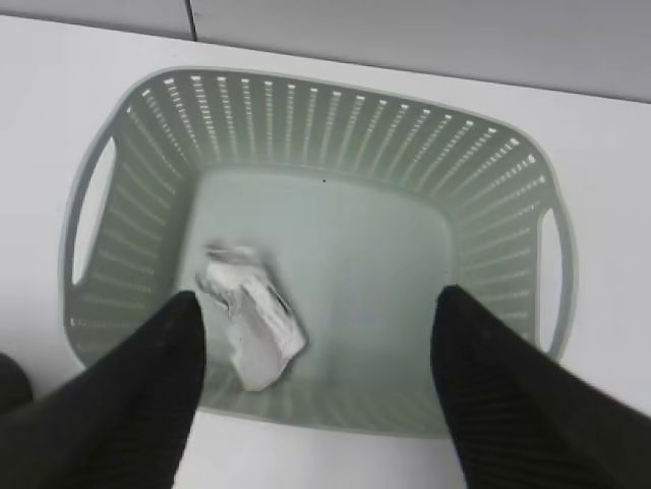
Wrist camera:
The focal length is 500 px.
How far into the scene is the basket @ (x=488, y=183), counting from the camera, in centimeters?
25.9 centimeters or so.

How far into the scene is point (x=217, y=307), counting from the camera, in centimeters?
27.9 centimeters or so.

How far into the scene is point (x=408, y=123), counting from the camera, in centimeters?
24.1 centimeters or so.

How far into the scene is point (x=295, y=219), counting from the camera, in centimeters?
29.5 centimeters or so.

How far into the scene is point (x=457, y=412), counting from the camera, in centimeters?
10.7 centimeters or so.

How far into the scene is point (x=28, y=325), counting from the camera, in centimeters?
26.4 centimeters or so.

